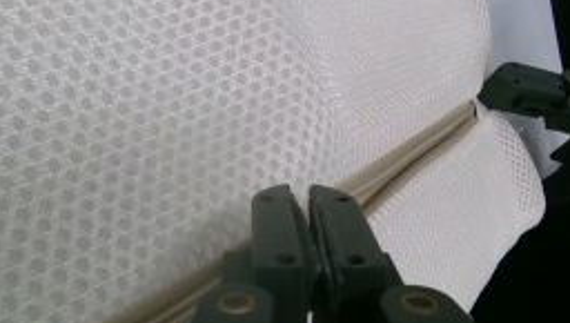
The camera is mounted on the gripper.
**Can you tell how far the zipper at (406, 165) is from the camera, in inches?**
8.3 inches

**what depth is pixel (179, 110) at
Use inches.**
4.8 inches

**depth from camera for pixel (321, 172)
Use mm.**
160 millimetres

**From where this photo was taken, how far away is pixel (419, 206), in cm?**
20.6 centimetres

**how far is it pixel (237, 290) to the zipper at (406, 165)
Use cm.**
15.0 centimetres

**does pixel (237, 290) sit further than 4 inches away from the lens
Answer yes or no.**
no

